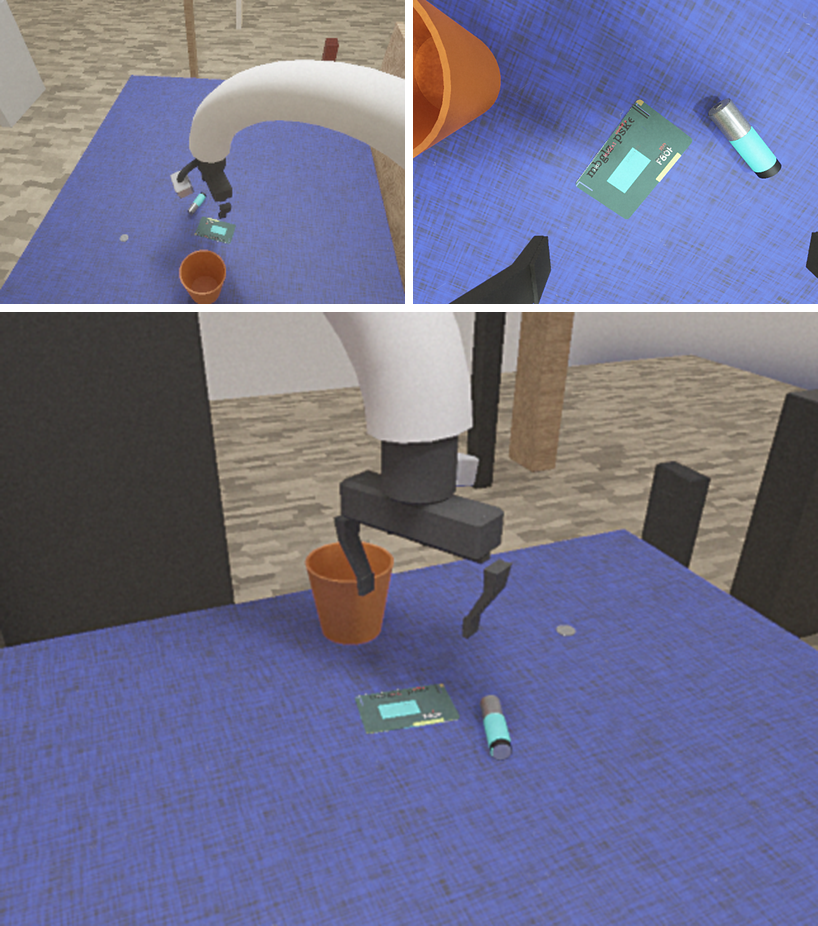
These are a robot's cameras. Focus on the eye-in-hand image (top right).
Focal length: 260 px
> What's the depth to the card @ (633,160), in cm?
20.2 centimetres.
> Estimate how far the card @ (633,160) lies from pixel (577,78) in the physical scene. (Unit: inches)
3.0 inches.
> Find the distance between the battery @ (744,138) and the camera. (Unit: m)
0.180 metres.
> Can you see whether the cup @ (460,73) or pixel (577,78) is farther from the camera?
Pixel (577,78).
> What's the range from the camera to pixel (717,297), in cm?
23.6 centimetres.
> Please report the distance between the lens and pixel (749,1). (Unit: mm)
174 millimetres.
